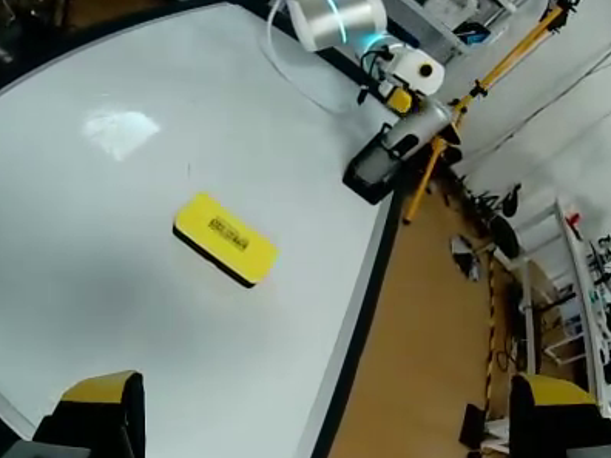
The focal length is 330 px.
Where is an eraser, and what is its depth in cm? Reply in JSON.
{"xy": [227, 241], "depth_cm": 31.8}
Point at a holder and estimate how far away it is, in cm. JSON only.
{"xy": [371, 168], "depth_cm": 48.6}
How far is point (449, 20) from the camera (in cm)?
153.5
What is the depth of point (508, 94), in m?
2.132
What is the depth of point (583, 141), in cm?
209.5
